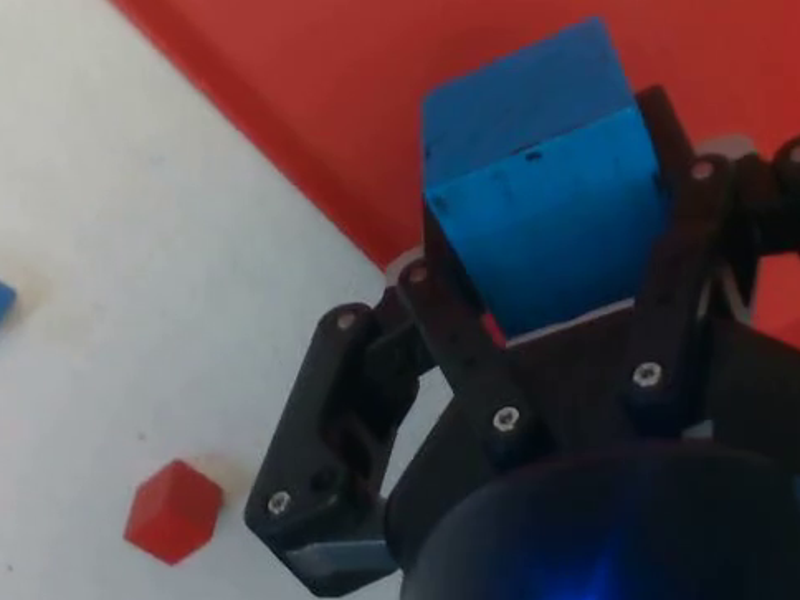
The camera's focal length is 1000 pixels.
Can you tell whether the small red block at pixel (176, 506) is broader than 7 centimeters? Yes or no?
no
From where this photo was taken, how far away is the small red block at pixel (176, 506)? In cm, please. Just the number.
43.7
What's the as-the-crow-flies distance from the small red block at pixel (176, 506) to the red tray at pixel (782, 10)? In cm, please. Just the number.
30.9
